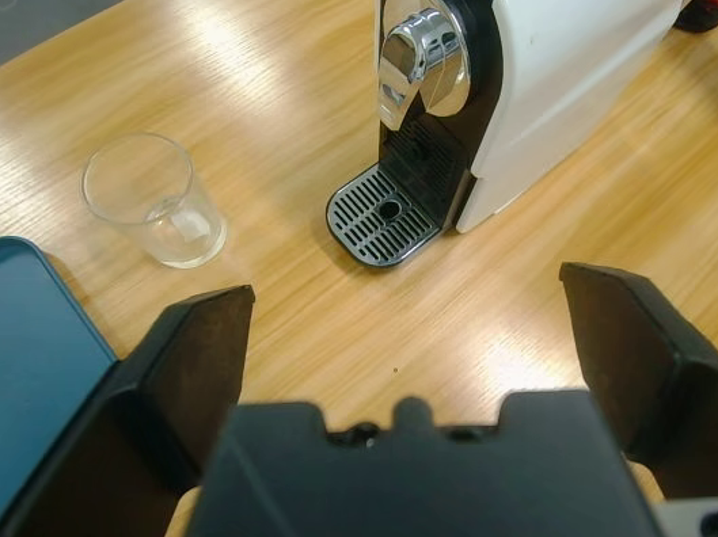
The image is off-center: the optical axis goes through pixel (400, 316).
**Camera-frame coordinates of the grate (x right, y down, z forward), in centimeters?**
(-2.2, -8.3, 34.2)

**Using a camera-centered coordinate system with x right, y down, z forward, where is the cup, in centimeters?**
(-20.6, -10.2, 32.0)

